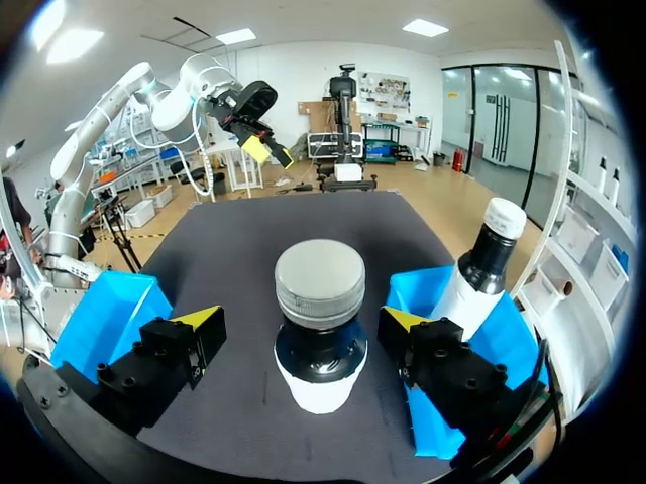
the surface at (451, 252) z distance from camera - 4.9ft
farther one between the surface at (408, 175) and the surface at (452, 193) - The surface at (408, 175)
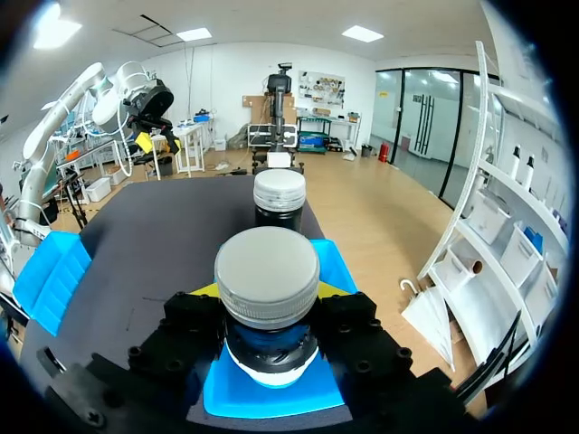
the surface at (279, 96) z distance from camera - 6.7ft
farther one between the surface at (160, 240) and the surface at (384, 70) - The surface at (384, 70)
